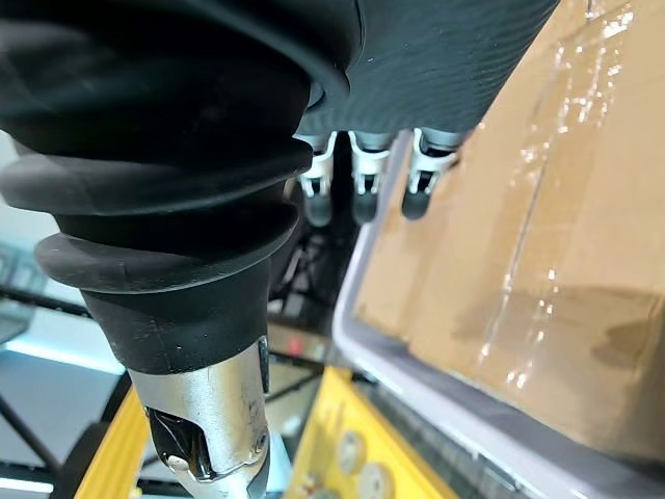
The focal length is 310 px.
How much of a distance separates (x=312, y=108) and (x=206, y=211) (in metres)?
0.037

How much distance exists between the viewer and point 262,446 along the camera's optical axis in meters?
0.084

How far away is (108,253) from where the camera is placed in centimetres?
5.0

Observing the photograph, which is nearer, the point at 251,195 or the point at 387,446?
the point at 251,195

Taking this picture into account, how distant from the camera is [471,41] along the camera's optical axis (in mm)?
59

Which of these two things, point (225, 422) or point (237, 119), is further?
point (225, 422)

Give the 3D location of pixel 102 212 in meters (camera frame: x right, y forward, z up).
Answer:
(-0.034, 0.046, 0.007)

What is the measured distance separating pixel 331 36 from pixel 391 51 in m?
0.017

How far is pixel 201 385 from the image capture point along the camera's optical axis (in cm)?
6.5

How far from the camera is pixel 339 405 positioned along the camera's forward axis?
2.693ft

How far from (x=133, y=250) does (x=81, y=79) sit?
0.025 m

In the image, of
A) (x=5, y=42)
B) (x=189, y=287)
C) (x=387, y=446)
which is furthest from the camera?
(x=387, y=446)

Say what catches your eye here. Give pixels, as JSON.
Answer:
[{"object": "cardboard box", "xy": [540, 260]}]

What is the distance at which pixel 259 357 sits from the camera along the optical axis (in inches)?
2.95

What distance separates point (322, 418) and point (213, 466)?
880mm

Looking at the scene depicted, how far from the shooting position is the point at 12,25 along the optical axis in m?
0.034

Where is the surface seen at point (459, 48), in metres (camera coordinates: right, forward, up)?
(0.025, 0.061, 0.042)

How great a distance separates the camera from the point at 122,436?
0.436 meters
